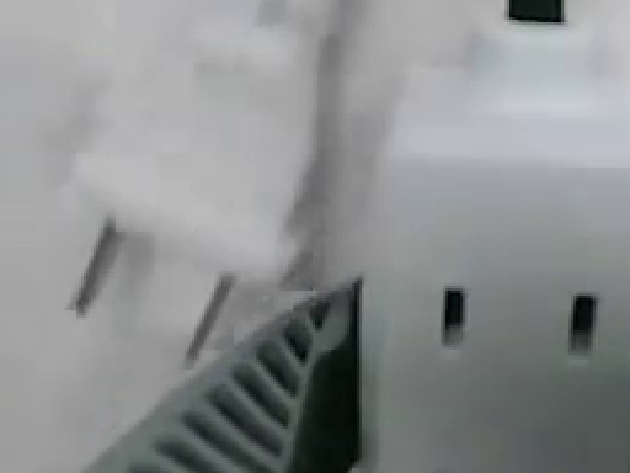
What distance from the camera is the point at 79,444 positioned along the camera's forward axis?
14.5cm

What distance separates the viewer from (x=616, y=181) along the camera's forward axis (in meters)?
0.09

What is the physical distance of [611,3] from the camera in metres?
0.11

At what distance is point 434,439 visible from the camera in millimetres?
105

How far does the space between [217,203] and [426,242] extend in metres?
0.02

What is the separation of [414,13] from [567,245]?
0.03 metres

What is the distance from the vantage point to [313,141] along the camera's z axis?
0.11 m

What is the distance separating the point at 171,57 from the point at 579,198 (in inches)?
1.82

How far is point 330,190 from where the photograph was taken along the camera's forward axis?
0.12m

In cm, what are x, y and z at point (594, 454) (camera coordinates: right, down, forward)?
(2.6, 2.0, 10.3)

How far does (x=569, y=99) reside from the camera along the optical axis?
0.310 ft

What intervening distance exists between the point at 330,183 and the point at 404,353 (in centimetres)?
2.6

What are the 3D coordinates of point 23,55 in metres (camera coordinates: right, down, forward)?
(-0.030, -0.019, 0.119)

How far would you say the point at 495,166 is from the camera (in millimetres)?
93

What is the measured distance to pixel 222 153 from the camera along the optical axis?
0.11 metres

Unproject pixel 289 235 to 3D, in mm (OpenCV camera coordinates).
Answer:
(-3, 0, 112)

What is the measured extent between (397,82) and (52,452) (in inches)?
2.58
